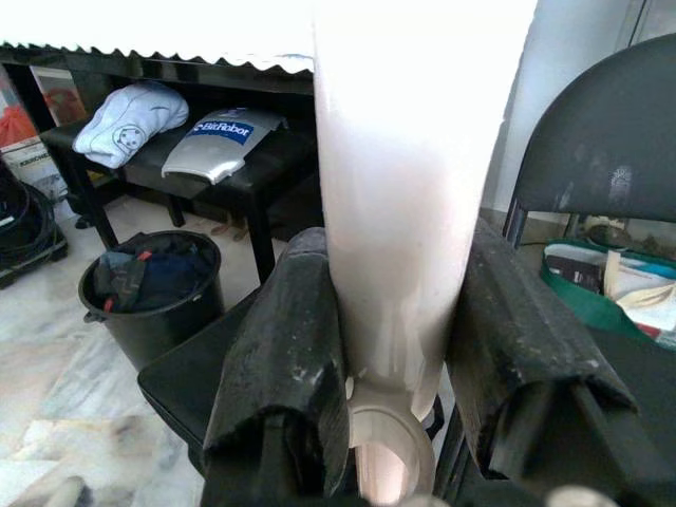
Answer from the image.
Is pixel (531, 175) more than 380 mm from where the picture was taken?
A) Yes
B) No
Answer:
A
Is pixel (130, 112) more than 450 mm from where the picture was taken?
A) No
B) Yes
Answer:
B
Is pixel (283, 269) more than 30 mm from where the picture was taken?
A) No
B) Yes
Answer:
B
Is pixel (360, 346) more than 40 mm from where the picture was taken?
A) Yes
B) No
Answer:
A
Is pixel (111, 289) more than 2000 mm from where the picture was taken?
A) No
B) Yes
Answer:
A
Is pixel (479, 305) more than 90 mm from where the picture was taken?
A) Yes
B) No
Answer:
B
